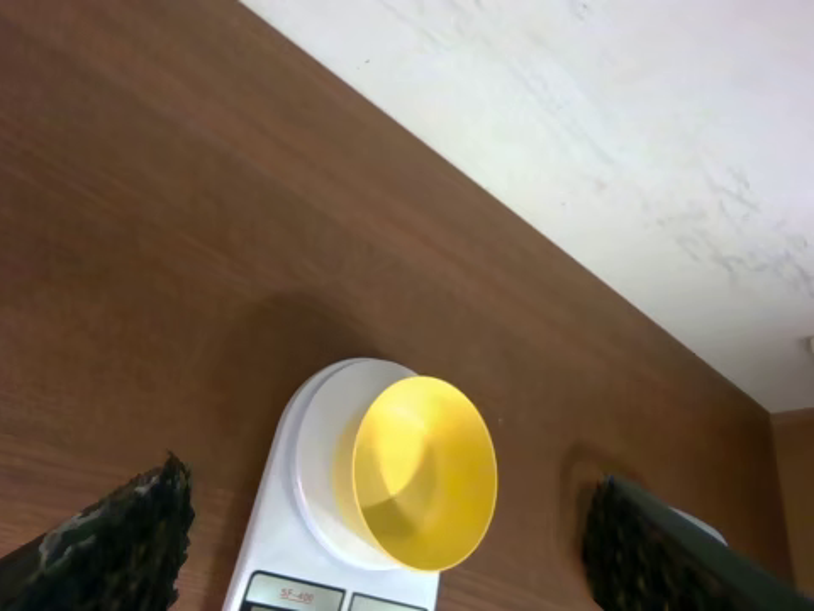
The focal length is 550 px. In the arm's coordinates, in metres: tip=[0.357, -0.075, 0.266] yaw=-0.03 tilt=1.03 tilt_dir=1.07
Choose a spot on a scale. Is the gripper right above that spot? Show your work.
Scale: at (307, 567)
Where the gripper would land: (87, 529)
Gap right in the image ≈ 0.126 m
Gap up in the image ≈ -0.018 m
Image right, in the arm's axes = (cos(yaw), sin(yaw)) = (cos(-0.03), sin(-0.03)) = (1.000, -0.030)
Image up, in the arm's axes = (-sin(yaw), cos(yaw)) = (0.030, 1.000)
Move = gap right × image right + gap up × image up = 0.126 × (1.000, -0.030) + (-0.018) × (0.030, 1.000) = (0.125, -0.022) m
New position = tip + move = (0.357, -0.075) + (0.125, -0.022) = (0.482, -0.097) m
Distance to move = √(0.125² + (-0.022)²) = 0.127 m
Lined up (within 0.02 m)? 0.127 ≥ 0.02, so no
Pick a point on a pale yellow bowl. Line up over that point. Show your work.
Pale yellow bowl: at (414, 465)
Where the gripper would land: (87, 529)
Gap right in the image ≈ 0.196 m
Gap up in the image ≈ 0.049 m
Image right, in the arm's axes = (cos(yaw), sin(yaw)) = (cos(-0.03), sin(-0.03)) = (1.000, -0.030)
Image up, in the arm's axes = (-sin(yaw), cos(yaw)) = (0.030, 1.000)
Move = gap right × image right + gap up × image up = 0.196 × (1.000, -0.030) + 0.049 × (0.030, 1.000) = (0.197, 0.043) m
New position = tip + move = (0.357, -0.075) + (0.197, 0.043) = (0.554, -0.032) m
Distance to move = √(0.197² + 0.043²) = 0.202 m
Lined up before the move (within 0.02 m)? 0.202 ≥ 0.02, so no
